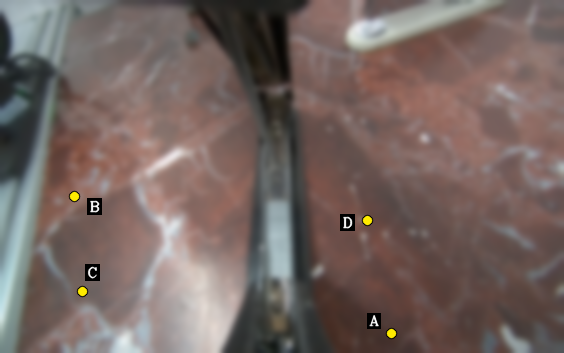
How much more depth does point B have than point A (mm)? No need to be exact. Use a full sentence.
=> From the camera, point B is more distant than point A by 71 millimeters.
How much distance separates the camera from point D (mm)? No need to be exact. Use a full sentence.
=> Looking through the camera, point D is about 120 millimeters away.
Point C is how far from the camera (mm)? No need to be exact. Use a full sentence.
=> The distance between the lens and point C is 129 millimeters.
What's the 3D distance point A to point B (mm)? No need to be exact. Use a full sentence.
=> Taking depth into account, point A and point B are 241 millimeters apart.
